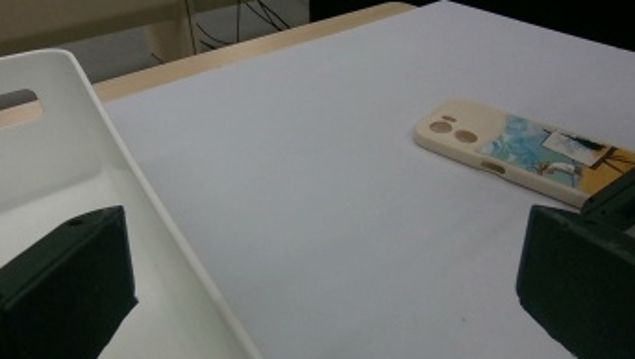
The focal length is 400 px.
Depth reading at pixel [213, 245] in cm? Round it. 25
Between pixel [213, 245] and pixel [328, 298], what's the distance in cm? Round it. 8
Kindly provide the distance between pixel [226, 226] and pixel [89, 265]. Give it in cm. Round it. 19
